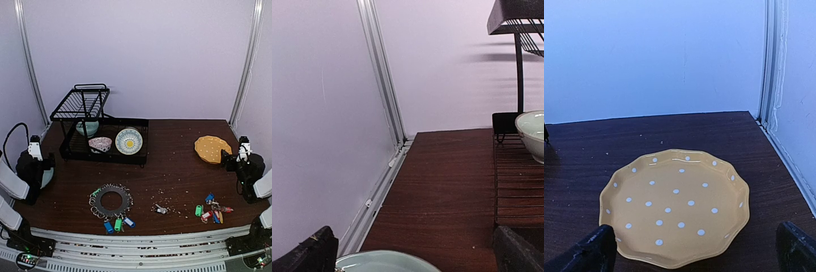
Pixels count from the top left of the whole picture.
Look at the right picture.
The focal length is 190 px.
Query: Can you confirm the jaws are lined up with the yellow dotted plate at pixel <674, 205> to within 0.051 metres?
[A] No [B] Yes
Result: A
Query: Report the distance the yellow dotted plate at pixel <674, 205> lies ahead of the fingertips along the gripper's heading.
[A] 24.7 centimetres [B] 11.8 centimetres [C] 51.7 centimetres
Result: B
